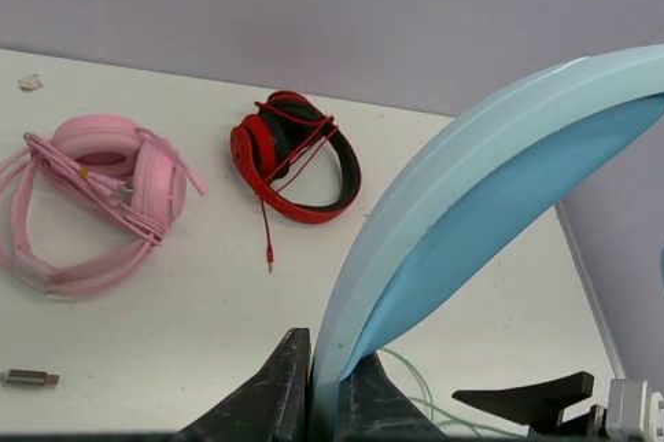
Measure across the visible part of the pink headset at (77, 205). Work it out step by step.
Real size ≈ 20.6 cm
Opposite edges: (16, 275), (145, 129)
Size in the image = √((145 − 16)² + (275 − 129)²) = 195 px
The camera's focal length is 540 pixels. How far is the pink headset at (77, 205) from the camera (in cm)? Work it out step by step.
Distance from the camera = focal length × real size / size in the image = 540 × 20.6 / 195 = 57.0 cm
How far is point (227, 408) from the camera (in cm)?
9.1
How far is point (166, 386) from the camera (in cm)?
59.2
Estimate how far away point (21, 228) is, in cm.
56.2
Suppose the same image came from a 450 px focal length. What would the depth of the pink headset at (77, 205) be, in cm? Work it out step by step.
Distance from the camera = focal length × real size / size in the image = 450 × 20.6 / 195 = 47.5 cm
